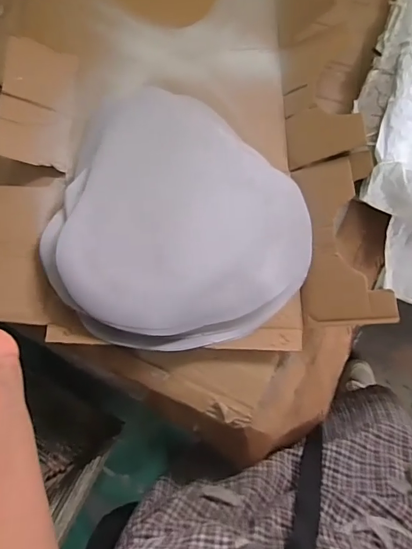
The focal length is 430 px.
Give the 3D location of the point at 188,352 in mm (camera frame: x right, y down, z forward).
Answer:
(-25, 102, 598)

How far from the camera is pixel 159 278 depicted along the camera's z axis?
59.3 cm

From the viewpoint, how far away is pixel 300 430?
2.083 ft

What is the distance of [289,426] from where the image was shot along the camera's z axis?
620 millimetres

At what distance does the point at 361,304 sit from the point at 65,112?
544mm

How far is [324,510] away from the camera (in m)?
0.543

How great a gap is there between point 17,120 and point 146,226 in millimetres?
287

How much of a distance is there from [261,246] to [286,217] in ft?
0.172

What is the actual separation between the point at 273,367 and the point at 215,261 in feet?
0.534

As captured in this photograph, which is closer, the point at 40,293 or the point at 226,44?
the point at 40,293

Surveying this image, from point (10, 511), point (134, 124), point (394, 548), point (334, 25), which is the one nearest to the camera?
point (10, 511)

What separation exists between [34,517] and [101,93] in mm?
620

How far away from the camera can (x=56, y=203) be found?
2.172 ft

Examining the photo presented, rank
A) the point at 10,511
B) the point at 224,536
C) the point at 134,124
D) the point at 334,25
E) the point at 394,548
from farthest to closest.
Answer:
the point at 334,25 > the point at 134,124 > the point at 394,548 > the point at 224,536 > the point at 10,511

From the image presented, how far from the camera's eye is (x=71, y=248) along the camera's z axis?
1.893 feet

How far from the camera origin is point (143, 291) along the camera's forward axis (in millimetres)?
586

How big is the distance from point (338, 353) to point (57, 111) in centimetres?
58.5

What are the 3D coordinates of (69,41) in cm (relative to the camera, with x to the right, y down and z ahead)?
(-24.1, -41.3, 70.1)

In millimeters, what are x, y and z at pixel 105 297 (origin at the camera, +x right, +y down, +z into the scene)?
(-136, 29, 576)

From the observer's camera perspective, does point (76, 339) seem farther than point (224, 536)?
Yes

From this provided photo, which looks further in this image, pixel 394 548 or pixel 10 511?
pixel 394 548

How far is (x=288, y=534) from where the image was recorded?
453mm

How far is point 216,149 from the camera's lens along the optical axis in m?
0.618
